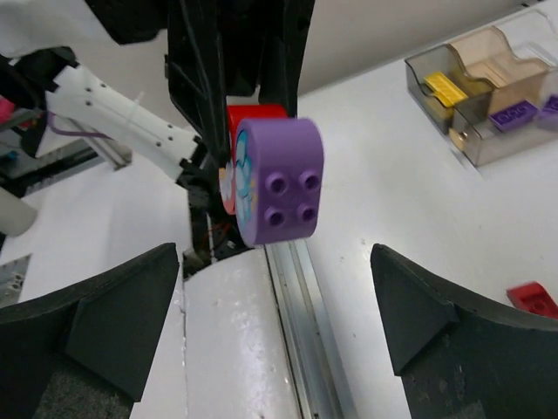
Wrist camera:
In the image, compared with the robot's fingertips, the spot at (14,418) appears lower.
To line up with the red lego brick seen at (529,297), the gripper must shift right.
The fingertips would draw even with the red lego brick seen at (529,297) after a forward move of 0.09 meters.
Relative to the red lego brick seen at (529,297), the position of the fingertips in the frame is higher.
